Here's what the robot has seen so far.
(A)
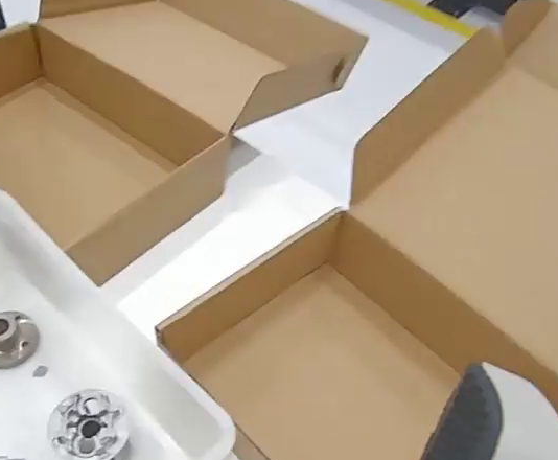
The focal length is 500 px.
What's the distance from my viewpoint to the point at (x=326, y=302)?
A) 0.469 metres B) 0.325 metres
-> A
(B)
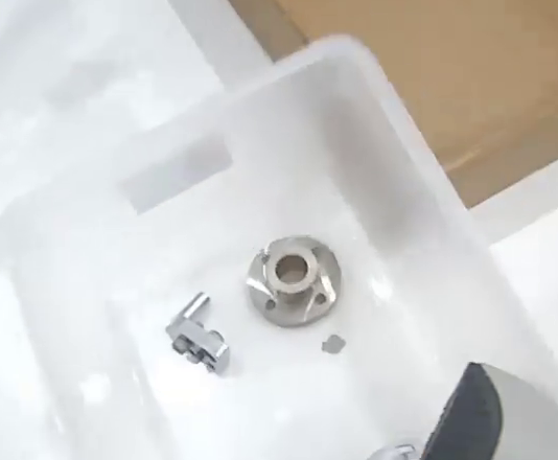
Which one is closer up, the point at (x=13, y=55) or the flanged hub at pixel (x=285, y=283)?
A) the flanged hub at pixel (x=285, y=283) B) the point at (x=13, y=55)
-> A
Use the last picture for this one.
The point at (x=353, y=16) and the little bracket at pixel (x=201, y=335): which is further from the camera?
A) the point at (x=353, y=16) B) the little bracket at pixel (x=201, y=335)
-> A
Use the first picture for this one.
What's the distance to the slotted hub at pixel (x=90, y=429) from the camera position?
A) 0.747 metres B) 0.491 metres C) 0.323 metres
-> C
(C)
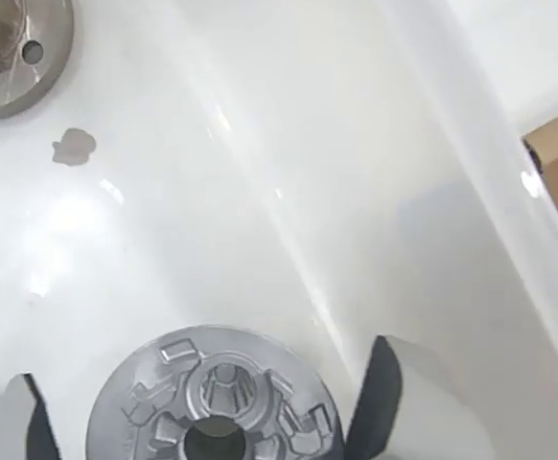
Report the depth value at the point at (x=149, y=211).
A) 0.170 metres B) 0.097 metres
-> A
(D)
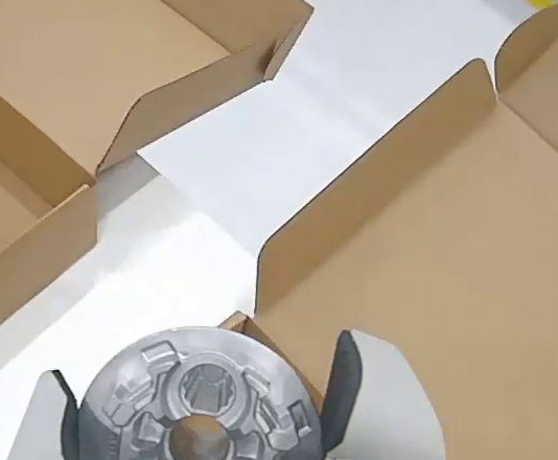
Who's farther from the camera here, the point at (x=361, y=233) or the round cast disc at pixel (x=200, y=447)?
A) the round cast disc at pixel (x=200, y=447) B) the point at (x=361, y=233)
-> B
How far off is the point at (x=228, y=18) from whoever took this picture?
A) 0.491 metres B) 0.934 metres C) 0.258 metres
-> A
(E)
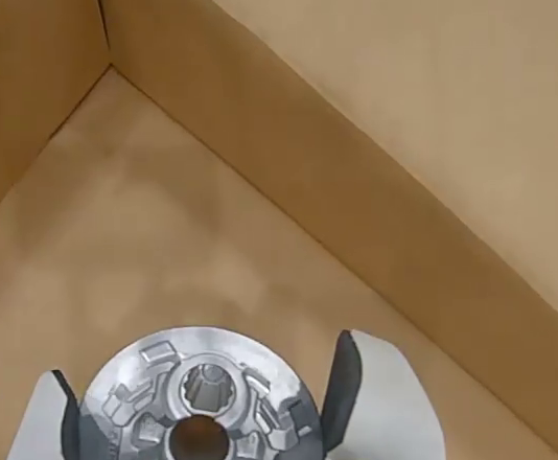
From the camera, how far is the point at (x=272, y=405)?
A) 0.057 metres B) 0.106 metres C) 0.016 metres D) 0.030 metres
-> B
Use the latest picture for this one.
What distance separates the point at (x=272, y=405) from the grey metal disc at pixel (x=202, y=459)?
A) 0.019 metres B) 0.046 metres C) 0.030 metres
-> A
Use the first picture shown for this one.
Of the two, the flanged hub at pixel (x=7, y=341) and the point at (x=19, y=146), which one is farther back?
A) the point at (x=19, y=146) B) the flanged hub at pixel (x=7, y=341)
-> A
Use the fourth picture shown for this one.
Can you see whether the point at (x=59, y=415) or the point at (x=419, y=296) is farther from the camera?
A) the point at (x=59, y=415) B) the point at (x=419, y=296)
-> B
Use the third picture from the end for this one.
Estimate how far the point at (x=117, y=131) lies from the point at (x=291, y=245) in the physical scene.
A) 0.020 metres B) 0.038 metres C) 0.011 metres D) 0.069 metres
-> D
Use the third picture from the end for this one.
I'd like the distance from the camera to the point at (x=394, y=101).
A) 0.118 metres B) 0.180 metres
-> B
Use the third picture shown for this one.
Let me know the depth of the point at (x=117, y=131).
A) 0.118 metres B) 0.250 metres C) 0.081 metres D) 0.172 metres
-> D
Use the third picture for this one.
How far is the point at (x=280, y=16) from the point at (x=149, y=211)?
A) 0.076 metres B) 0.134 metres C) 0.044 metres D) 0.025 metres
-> A
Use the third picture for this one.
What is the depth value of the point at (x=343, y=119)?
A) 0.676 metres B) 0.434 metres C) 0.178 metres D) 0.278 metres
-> C
